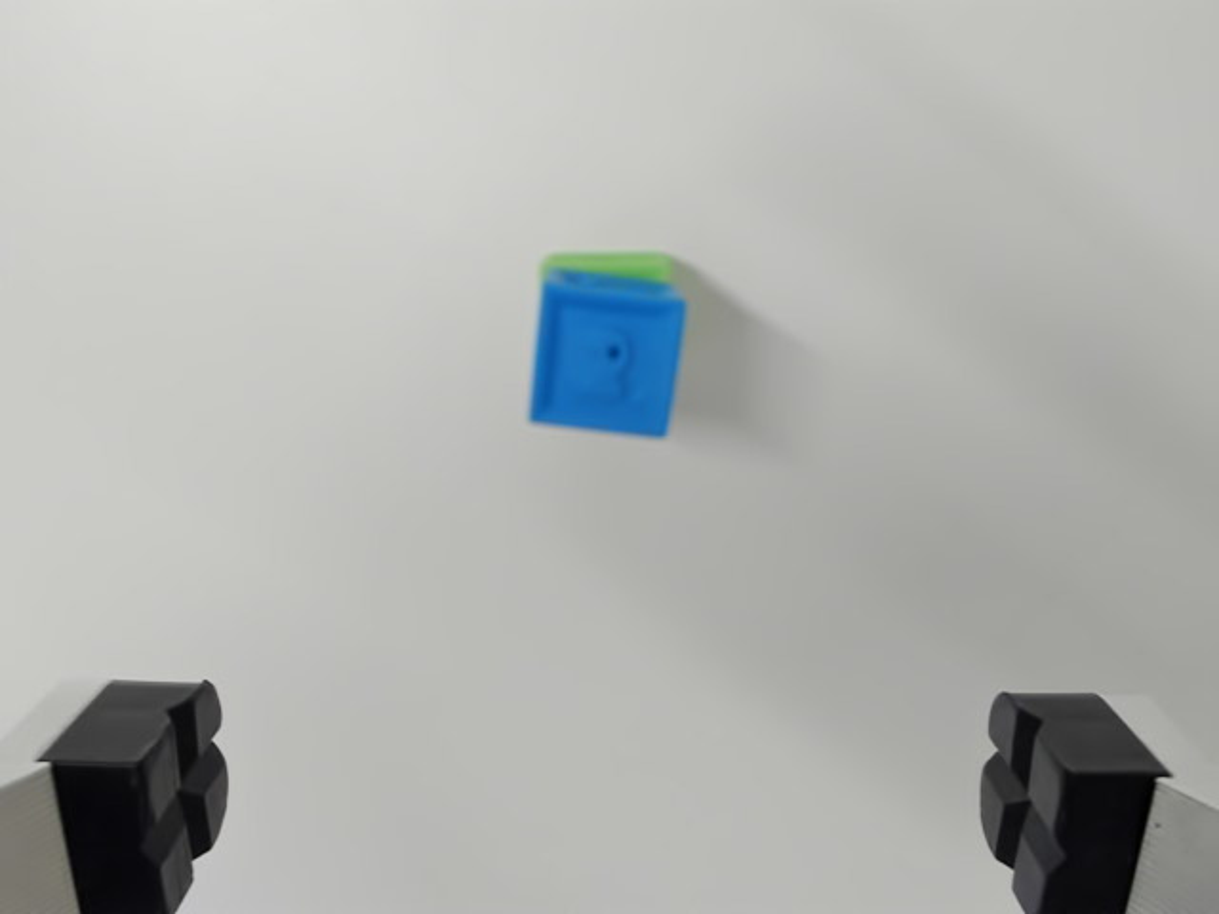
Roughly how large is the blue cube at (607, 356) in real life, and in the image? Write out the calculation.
True span ≈ 5.8 cm
Endpoints: (598, 429), (617, 278)
Apparent span = √((617 − 598)² + (429 − 278)²) = 152 px
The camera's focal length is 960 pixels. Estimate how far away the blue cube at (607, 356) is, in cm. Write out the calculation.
Distance = focal length × true span / apparent span = 960 × 5.8 / 152 = 36.6 cm
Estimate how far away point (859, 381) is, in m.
0.464
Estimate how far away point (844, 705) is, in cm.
50.9
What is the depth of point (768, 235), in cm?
44.6
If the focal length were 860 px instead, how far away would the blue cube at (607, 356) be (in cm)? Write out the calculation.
Distance = focal length × true span / apparent span = 860 × 5.8 / 152 = 32.8 cm
